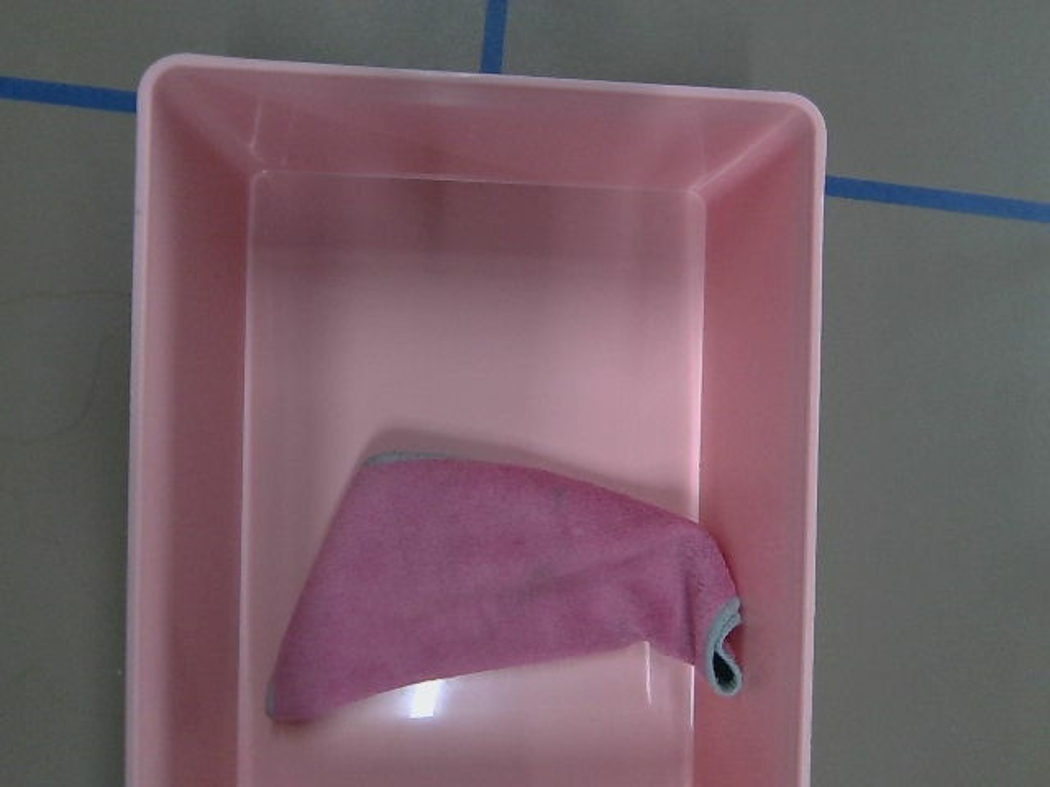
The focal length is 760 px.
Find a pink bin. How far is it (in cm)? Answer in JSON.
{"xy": [560, 274], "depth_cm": 37.2}
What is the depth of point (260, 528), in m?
0.361
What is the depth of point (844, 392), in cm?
39.0
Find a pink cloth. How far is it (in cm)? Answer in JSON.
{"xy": [456, 566], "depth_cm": 35.2}
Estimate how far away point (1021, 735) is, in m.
0.402
